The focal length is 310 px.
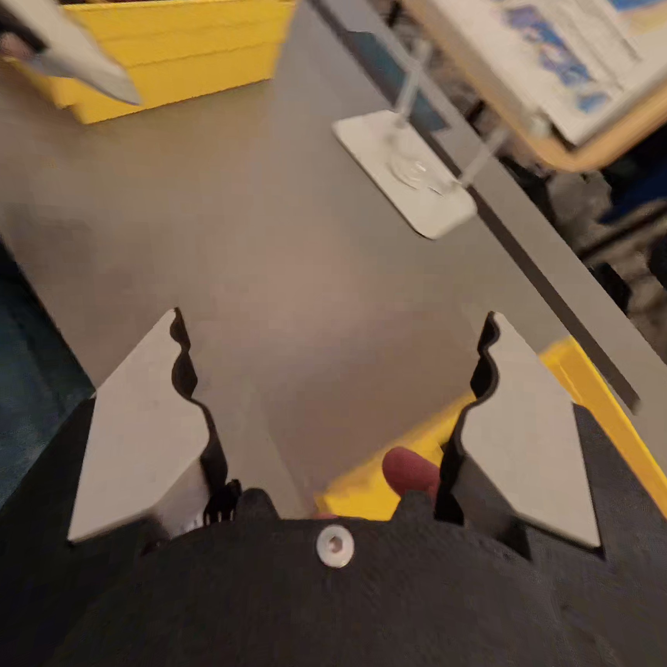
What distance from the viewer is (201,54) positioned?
1.108 feet

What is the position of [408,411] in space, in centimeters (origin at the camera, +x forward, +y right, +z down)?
(33.5, 8.2, 8.4)

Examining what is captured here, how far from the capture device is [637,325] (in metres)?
2.037

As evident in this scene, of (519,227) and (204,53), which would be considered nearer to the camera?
(204,53)

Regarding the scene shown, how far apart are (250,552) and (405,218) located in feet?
1.524

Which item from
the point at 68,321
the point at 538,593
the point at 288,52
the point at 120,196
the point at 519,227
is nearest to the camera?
the point at 538,593

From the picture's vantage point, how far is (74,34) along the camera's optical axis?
0.182m

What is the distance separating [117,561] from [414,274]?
1.342ft

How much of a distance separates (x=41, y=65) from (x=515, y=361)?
1.006 ft

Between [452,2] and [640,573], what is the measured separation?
0.476m

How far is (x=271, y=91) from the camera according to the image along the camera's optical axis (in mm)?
442

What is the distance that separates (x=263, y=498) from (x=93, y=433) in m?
0.044

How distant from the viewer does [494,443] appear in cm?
7.1

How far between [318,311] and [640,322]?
271.7 cm

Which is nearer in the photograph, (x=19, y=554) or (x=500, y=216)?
(x=19, y=554)

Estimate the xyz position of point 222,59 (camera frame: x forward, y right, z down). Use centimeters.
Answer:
(36.4, -12.9, -32.1)

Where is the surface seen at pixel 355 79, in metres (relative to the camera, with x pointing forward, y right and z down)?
(0.539, 0.040, -0.442)

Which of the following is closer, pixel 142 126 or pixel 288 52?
pixel 142 126

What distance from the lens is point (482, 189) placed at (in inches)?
22.18

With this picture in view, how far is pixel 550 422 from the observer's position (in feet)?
0.248

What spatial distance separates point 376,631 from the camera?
0.041 m

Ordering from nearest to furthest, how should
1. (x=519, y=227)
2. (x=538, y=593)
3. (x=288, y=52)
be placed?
(x=538, y=593)
(x=288, y=52)
(x=519, y=227)

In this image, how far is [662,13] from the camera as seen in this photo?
294 millimetres
